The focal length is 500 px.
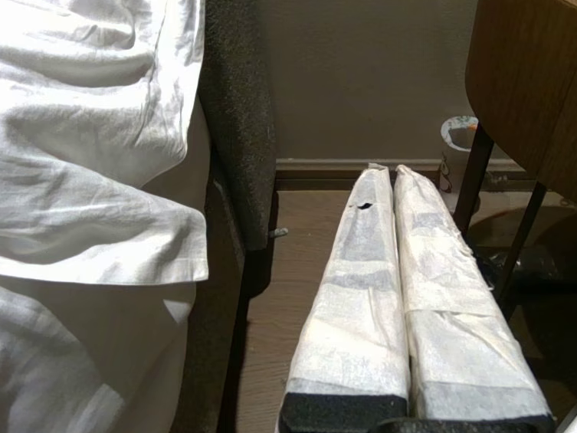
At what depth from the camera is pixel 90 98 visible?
0.32 metres

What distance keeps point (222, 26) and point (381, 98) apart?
16.41 inches

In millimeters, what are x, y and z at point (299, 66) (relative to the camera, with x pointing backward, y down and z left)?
(-841, -257, -23)

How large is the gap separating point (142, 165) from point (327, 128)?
63.5 cm

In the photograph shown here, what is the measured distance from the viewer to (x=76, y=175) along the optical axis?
283 millimetres

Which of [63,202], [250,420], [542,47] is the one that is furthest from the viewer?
[250,420]

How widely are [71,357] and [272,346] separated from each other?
0.54 meters

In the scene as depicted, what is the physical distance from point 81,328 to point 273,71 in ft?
2.08

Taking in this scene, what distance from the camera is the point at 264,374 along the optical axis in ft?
2.59

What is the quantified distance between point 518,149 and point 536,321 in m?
0.48

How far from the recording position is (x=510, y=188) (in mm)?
984

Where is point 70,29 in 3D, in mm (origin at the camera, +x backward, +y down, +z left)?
(-325, -118, 136)

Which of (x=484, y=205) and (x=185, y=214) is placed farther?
(x=484, y=205)

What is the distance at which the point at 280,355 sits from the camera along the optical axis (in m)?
0.81

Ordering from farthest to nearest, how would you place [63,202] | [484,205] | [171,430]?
[484,205], [171,430], [63,202]

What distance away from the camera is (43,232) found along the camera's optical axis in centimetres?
27.6

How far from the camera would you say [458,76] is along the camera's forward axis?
819 mm

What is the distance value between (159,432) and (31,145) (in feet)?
0.83

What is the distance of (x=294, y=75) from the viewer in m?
0.86

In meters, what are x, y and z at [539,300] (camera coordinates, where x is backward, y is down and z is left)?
(-0.814, 0.145, -0.437)

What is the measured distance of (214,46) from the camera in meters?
0.52

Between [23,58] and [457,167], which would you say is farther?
[457,167]

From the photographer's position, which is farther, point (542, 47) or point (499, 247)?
point (499, 247)
